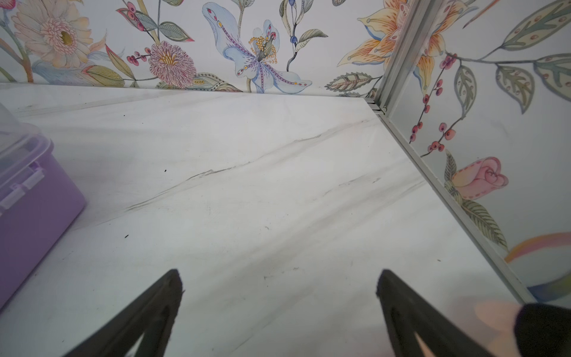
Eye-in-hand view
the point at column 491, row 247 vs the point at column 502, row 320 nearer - The point at column 502, row 320
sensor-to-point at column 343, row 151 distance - 30 cm
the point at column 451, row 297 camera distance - 17 cm
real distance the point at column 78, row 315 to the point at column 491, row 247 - 43 cm
